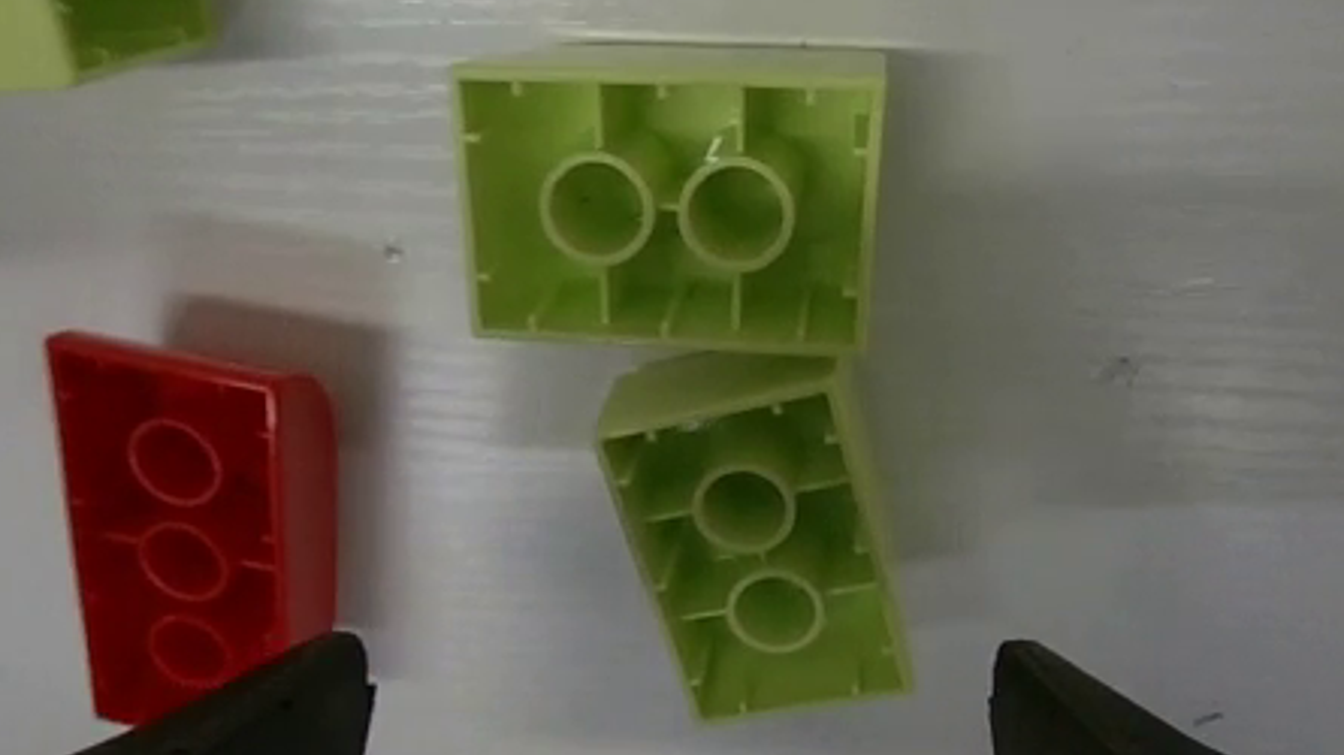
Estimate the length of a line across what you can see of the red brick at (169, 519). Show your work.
True span ≈ 3.6 cm
Opposite edges: (70, 532), (337, 498)
Span in the image = √((337 - 70)² + (532 - 498)²) = 269 px
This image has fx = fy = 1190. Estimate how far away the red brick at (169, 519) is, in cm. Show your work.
Depth = focal length · true span / span in the image = 1190 · 3.6 / 269 = 15.9 cm
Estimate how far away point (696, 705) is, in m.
0.163
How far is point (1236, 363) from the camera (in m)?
0.156
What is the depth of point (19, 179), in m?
0.163
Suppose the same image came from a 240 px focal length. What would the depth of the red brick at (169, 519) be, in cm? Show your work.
Depth = focal length · true span / span in the image = 240 · 3.6 / 269 = 3.2 cm
